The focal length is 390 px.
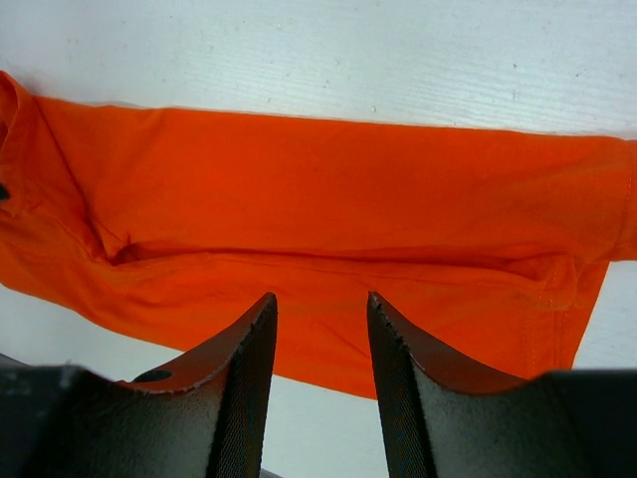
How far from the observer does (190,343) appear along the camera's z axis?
1.124 feet

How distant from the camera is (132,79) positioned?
1.040 feet

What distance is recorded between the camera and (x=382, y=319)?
0.395 feet

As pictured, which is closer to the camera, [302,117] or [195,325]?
[302,117]

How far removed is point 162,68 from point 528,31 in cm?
26.2

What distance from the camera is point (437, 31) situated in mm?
245

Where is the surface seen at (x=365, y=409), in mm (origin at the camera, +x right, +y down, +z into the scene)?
(32, 134, 319)

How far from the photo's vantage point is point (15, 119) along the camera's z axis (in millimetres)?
343

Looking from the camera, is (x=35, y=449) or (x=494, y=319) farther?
(x=494, y=319)

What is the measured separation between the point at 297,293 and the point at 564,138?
0.680 feet

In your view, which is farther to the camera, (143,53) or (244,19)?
(143,53)

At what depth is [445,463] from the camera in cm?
6.1

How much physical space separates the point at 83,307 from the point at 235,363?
0.358 metres

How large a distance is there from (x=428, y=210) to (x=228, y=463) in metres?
0.217

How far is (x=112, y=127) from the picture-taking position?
323 millimetres

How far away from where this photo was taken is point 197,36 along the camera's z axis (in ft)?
0.960

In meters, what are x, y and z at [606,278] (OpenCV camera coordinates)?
(0.179, 0.021, 0.247)

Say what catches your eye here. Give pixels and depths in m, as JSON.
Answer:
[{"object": "orange cloth", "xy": [328, 199], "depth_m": 0.283}]
